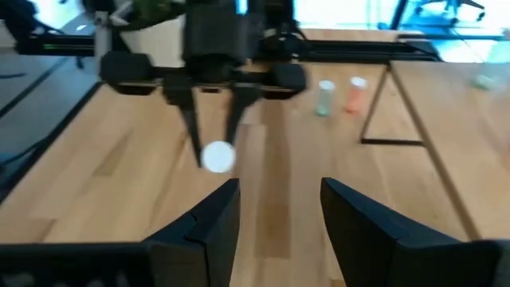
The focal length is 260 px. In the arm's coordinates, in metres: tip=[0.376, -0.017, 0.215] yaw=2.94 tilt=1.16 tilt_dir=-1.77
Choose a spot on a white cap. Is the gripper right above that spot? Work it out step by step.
White cap: at (218, 152)
Spot straight below the gripper: below the image
Gap right in the image ≈ -0.041 m
Gap up in the image ≈ 0.067 m
Image right, in the arm's axes = (cos(yaw), sin(yaw)) = (cos(2.94), sin(2.94)) = (-0.980, 0.200)
Image up, in the arm's axes = (-sin(yaw), cos(yaw)) = (-0.200, -0.980)
Move = gap right * image right + gap up * image up = -0.041 * (-0.980, 0.200) + 0.067 * (-0.200, -0.980) = (0.027, -0.074) m
Goal = tip + move = (0.376, -0.017) + (0.027, -0.074) = (0.403, -0.091) m
Distance to move = sqrt(0.027^2 + (-0.074)^2) = 0.079 m
Lined up (within 0.02 m)? 0.079 >= 0.02, so no
